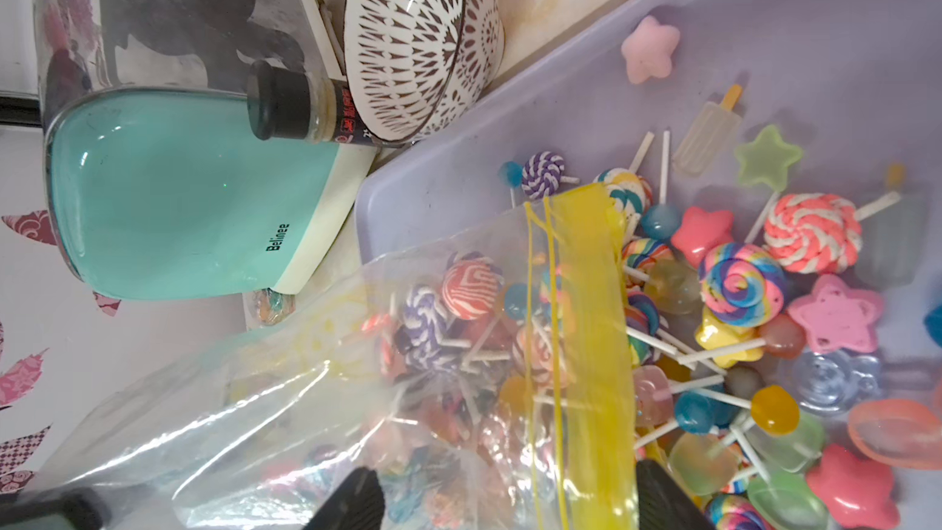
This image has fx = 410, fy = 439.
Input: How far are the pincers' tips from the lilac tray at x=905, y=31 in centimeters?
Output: About 17.3 centimeters from the lilac tray at x=905, y=31.
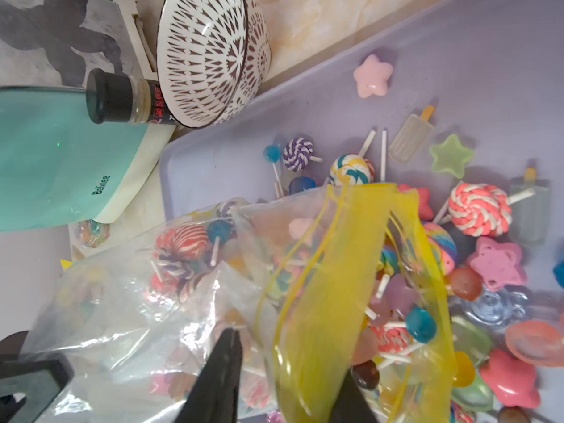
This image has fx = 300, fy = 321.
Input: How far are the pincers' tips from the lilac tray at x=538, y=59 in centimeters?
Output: About 17.0 centimeters from the lilac tray at x=538, y=59.
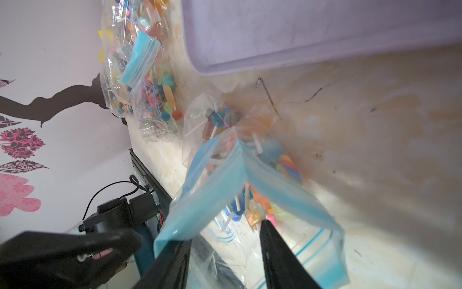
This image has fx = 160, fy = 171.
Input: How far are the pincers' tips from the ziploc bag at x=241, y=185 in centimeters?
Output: About 3.5 centimeters from the ziploc bag at x=241, y=185.
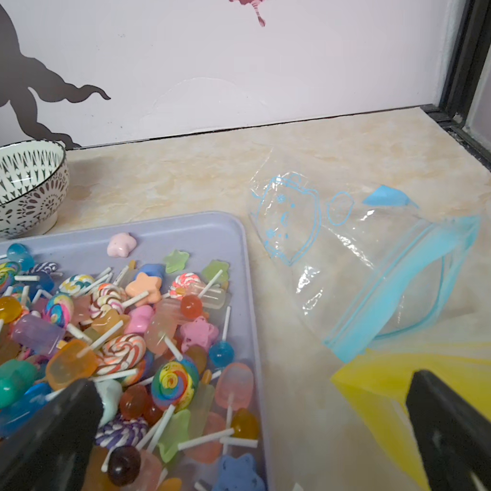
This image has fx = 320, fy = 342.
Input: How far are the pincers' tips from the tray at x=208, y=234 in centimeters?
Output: About 21.5 centimeters from the tray at x=208, y=234.
